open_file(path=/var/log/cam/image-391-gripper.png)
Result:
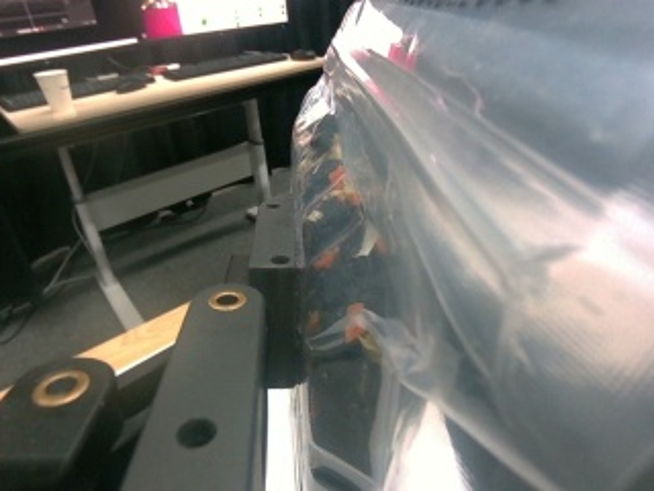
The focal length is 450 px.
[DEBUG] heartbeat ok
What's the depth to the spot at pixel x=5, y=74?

About 4.3 feet.

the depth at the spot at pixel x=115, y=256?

About 6.3 feet.

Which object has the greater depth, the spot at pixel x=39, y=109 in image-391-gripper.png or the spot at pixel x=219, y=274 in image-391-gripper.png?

The spot at pixel x=219, y=274 in image-391-gripper.png.

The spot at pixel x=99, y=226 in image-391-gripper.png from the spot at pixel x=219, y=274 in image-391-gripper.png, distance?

About 1.6 feet.

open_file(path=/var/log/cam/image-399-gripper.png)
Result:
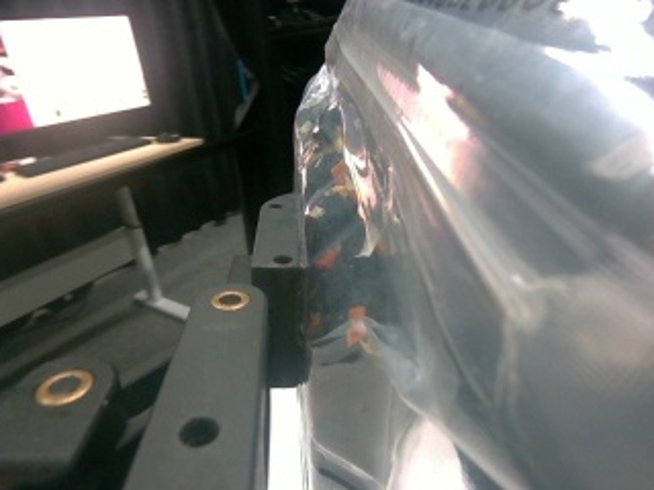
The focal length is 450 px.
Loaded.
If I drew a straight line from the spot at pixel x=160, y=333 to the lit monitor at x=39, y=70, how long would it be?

About 3.4 feet.

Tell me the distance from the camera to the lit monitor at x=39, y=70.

About 4.8 feet.

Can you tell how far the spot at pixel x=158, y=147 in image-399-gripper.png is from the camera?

About 4.8 feet.

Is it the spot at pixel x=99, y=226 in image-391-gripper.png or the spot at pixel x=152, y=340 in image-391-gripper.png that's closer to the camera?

The spot at pixel x=152, y=340 in image-391-gripper.png.

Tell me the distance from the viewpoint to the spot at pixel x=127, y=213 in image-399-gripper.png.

About 5.8 feet.

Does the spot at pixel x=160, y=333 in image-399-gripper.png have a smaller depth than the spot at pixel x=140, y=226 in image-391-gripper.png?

Yep.

